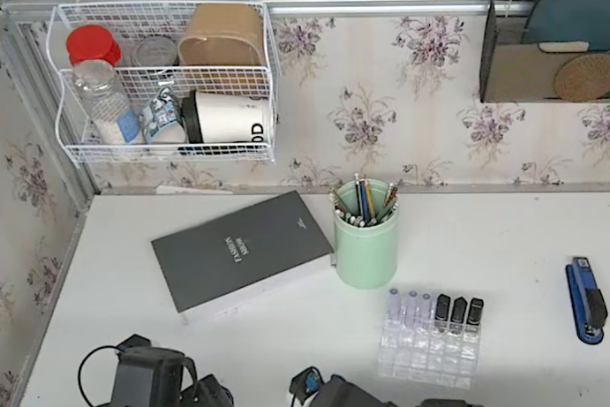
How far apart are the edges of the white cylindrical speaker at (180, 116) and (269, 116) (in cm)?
12.6
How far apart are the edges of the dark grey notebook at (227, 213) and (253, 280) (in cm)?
14.8
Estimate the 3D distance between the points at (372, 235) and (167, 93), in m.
0.37
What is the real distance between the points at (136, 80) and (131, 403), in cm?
54.2
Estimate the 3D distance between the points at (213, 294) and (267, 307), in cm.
9.0
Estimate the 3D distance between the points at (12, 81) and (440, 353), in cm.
79.7
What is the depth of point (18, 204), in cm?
105.2
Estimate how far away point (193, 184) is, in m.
1.26
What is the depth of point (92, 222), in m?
1.18
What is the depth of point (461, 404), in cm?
59.9
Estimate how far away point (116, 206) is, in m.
1.23
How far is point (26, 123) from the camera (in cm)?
107.8
